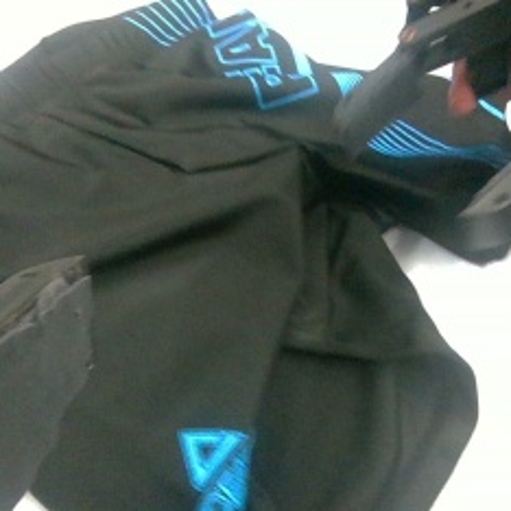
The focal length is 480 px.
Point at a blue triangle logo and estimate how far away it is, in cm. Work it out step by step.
Position in the image: (215, 468)
Endpoints: (188, 476), (247, 476)
Span in pixels = 247 − 188 = 59 px
True span ≈ 2.0 cm
Distance from the camera = focal length × true span / span in pixels = 480 × 2.0 / 59 = 16.3 cm
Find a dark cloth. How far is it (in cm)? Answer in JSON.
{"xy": [167, 219], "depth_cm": 23.2}
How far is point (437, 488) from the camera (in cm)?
18.3
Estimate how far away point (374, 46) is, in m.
0.416
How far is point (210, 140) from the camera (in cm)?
28.3
